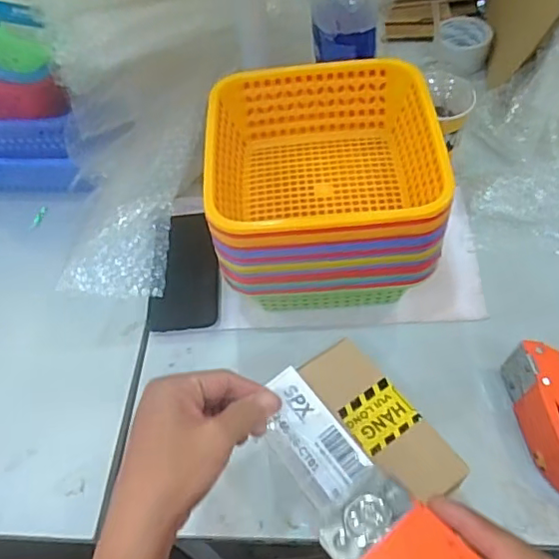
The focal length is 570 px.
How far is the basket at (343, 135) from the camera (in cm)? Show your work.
Edge pixels: (203, 158), (443, 135)
Actual size ~ 24.7 cm
Size in the image = sqrt((443 - 203)**2 + (158 - 135)**2) = 241 px
Depth = focal length * actual size / size in the image = 570 * 24.7 / 241 = 58.4 cm
